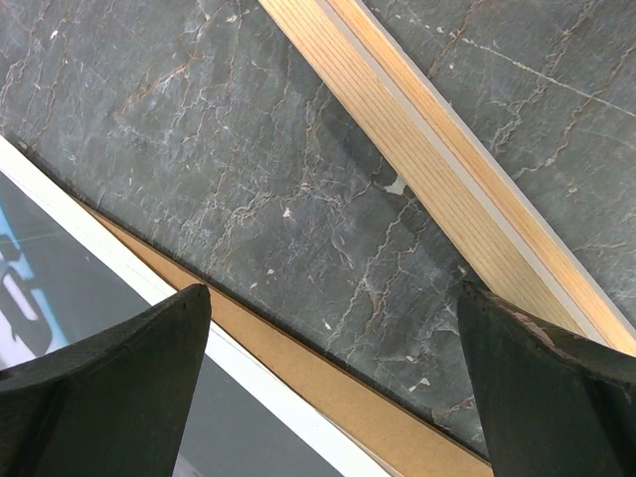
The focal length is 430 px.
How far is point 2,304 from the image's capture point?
257mm

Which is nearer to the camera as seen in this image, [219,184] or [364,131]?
[364,131]

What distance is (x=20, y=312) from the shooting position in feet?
0.822

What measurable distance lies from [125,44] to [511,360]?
0.195 meters

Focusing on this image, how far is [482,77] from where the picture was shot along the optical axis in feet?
0.447

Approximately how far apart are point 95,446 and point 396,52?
137 millimetres

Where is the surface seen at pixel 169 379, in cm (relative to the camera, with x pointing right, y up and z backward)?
(-3.9, -3.7, -11.3)

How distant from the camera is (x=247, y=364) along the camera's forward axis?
19.0cm

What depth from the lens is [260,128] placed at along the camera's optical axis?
171 millimetres

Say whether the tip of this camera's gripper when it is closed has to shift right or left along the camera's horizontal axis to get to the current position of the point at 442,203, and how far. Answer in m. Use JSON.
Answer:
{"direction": "right", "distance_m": 0.035}

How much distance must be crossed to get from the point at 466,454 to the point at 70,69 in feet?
0.788

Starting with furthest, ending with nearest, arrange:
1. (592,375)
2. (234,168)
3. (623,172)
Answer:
(234,168) → (623,172) → (592,375)

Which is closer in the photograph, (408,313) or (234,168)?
(408,313)

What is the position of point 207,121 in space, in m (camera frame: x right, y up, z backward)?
(-0.046, 0.049, -0.181)

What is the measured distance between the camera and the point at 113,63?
0.195 m

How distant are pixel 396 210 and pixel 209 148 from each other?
0.274 feet

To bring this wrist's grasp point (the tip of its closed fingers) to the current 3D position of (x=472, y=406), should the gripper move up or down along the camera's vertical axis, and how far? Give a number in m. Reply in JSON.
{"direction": "down", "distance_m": 0.043}

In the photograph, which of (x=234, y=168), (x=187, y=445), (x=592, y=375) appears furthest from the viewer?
(x=187, y=445)

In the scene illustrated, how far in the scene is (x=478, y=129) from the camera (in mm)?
139

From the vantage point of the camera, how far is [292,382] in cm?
18.3

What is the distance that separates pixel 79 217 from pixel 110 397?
158 mm

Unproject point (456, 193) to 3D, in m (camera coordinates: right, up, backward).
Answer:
(0.044, 0.014, -0.133)

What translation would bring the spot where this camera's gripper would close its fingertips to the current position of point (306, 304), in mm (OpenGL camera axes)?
(-9, -8, -27)

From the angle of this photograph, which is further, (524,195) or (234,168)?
(234,168)

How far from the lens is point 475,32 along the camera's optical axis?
135mm

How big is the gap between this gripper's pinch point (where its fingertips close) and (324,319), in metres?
0.028

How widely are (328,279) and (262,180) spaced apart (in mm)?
48
